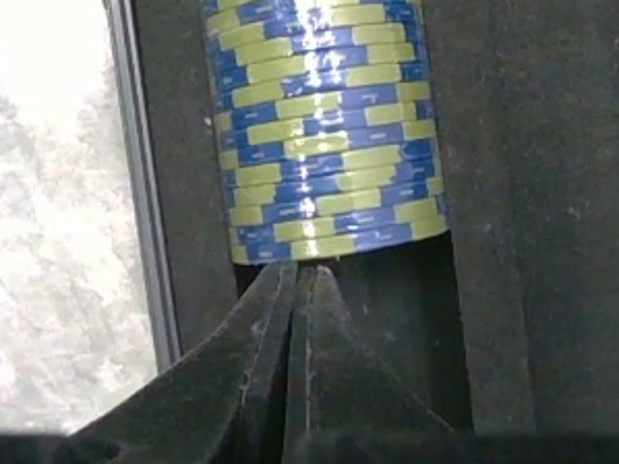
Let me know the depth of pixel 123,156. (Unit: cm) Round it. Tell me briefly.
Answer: 22 centimeters or so.
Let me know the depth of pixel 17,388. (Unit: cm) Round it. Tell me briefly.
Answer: 23 centimeters or so.
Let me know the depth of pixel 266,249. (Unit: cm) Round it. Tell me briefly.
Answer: 15 centimeters or so.
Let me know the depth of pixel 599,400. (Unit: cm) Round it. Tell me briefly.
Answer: 18 centimeters or so.
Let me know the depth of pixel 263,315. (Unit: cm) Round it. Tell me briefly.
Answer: 12 centimeters or so.
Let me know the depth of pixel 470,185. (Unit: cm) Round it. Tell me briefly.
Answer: 16 centimeters or so.
